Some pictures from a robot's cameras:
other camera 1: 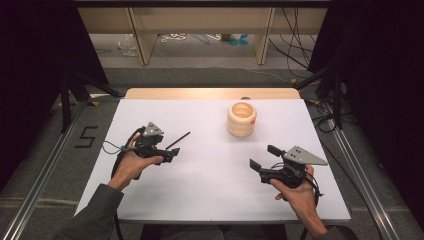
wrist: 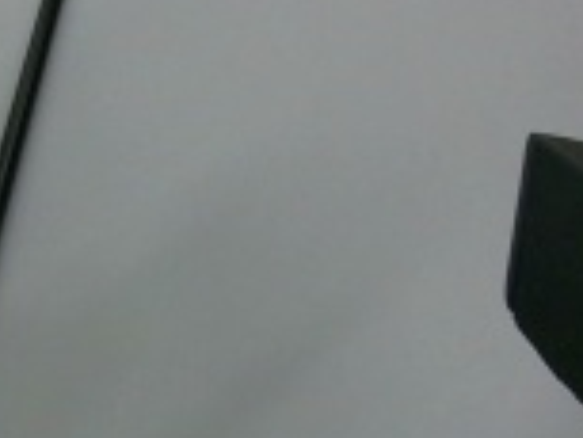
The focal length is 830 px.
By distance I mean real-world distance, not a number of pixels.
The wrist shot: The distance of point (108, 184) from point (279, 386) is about 6.2 centimeters.
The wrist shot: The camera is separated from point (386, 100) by 21.8 centimeters.
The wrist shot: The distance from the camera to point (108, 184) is 19.9 centimeters.
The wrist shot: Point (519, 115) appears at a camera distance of 22.0 centimeters.
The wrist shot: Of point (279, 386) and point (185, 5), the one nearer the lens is point (279, 386).
